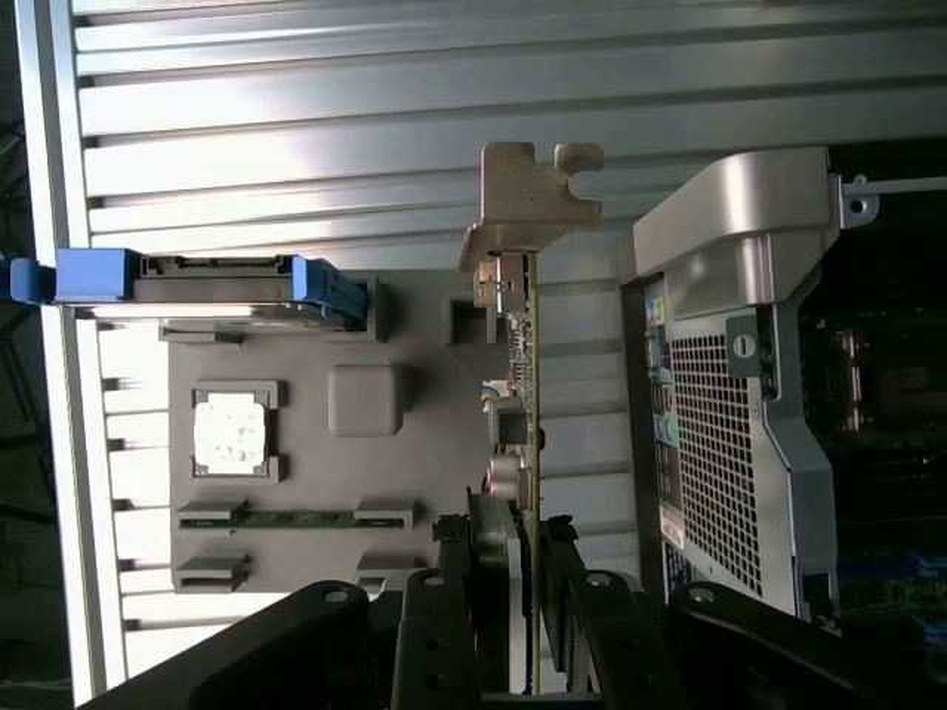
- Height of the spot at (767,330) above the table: 14.8 centimetres
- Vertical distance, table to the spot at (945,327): 1.5 centimetres
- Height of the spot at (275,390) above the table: 1.7 centimetres
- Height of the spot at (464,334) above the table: 1.9 centimetres
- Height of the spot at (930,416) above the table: 1.5 centimetres
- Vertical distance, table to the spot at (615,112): 0.0 centimetres
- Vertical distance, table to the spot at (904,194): 16.3 centimetres
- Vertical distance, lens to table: 37.9 centimetres
